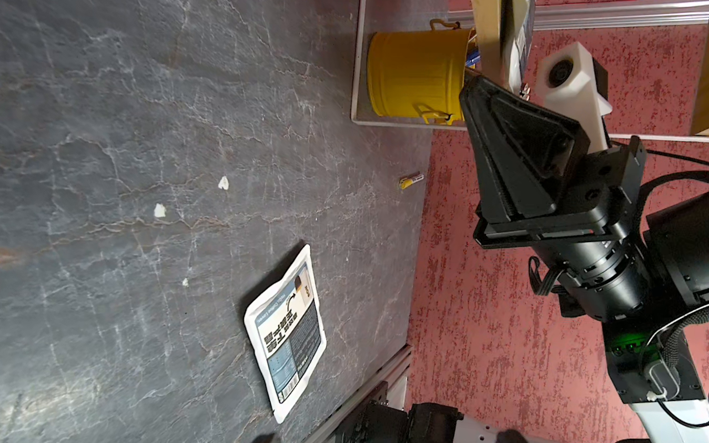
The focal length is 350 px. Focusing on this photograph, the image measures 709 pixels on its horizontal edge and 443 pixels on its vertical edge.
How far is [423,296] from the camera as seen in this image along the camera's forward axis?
0.830m

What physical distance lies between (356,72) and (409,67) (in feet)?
0.205

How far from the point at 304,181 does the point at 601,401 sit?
757 mm

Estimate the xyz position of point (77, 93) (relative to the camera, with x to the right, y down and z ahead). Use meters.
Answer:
(-0.115, -0.049, 0.164)

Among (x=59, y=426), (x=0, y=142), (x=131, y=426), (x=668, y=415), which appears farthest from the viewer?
(x=668, y=415)

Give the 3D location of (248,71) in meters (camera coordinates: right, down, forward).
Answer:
(-0.070, -0.094, 0.255)

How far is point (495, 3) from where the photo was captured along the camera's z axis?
15.3cm

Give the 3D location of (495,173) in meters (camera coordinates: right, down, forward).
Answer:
(0.087, -0.027, 0.211)

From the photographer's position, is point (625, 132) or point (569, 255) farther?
point (625, 132)

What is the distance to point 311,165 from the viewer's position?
1.119 ft

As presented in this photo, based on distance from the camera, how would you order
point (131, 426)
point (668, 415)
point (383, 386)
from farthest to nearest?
point (383, 386) > point (668, 415) > point (131, 426)

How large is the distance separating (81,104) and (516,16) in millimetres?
198

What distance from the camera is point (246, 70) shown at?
254mm

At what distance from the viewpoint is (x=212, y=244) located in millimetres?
239

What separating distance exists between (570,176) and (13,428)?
288 mm

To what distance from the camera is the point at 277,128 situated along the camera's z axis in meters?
0.291

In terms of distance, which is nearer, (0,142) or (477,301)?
(0,142)

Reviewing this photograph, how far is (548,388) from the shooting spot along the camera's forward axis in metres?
0.709

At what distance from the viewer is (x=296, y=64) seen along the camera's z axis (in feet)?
1.001

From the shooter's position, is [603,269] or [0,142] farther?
[603,269]

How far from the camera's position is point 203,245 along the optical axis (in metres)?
0.231

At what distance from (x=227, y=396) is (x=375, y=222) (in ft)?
0.999
